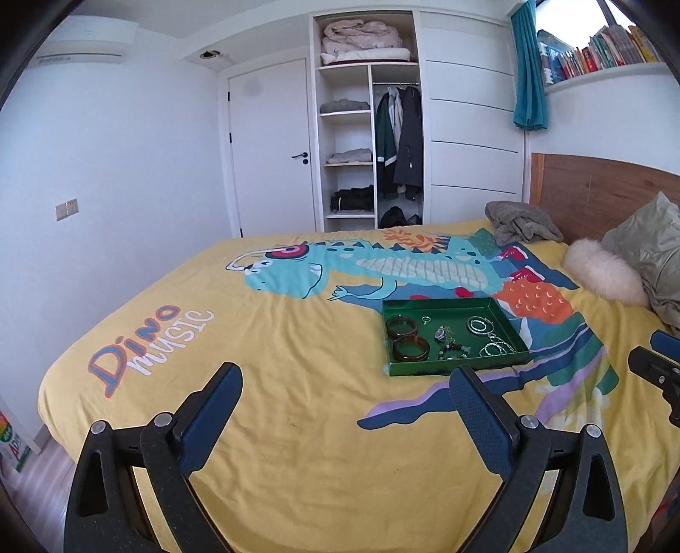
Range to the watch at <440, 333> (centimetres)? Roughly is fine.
55
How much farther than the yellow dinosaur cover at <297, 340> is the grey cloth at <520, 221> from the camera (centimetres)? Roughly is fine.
28
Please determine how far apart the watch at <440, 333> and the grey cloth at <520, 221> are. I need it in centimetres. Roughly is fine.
68
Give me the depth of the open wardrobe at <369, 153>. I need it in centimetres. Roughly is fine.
169
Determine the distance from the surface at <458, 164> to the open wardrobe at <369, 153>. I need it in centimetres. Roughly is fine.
63
